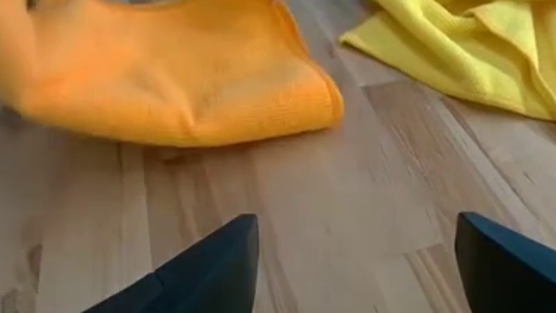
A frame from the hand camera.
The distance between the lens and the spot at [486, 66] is 11 inches.
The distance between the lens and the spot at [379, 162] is 9 inches.
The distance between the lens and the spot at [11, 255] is 8 inches.
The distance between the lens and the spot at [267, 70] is 10 inches.
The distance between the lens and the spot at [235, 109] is 9 inches.
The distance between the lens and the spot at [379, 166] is 9 inches.
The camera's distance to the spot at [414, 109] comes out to 10 inches.
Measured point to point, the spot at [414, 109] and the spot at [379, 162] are 2 inches apart.
